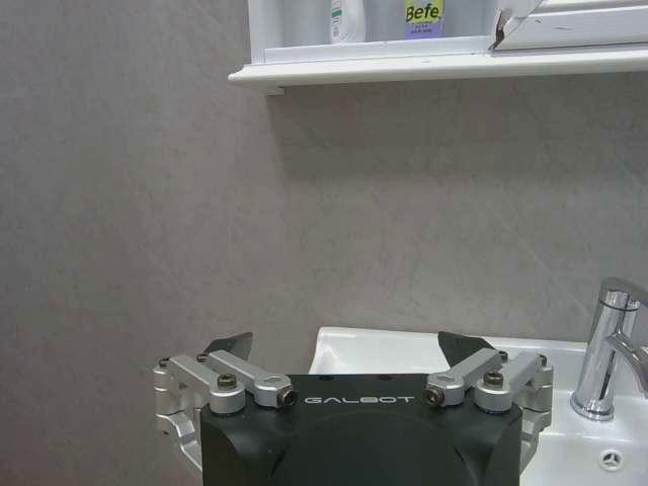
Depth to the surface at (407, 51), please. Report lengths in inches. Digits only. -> 17.1
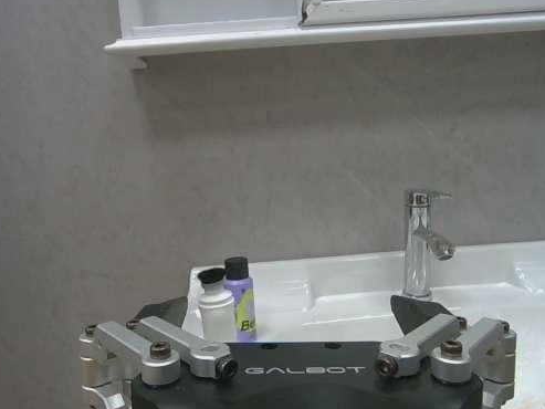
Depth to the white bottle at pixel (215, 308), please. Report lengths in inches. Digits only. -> 17.8
